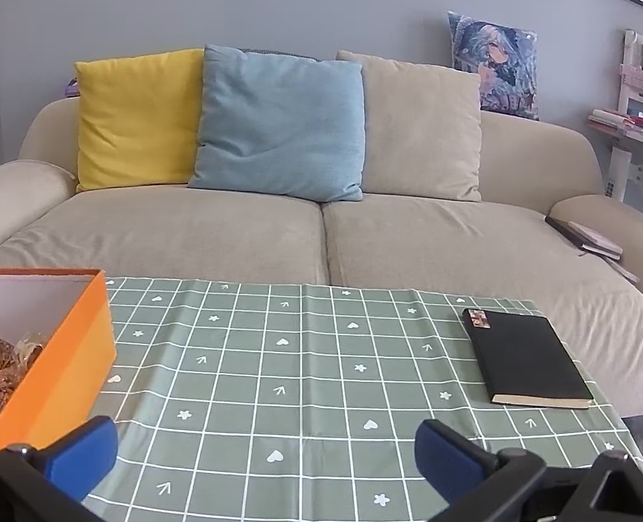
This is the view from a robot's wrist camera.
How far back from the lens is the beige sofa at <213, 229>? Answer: Approximately 886 mm.
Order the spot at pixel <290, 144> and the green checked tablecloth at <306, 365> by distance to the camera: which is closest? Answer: The green checked tablecloth at <306, 365>, it seems.
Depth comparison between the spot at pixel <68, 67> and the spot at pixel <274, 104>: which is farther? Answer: The farther one is the spot at pixel <68, 67>.
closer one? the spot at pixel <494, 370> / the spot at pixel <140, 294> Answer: The spot at pixel <494, 370> is nearer the lens.
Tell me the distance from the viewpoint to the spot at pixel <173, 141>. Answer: Somewhere near 1185 mm.
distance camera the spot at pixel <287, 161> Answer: Depth: 1124 mm.
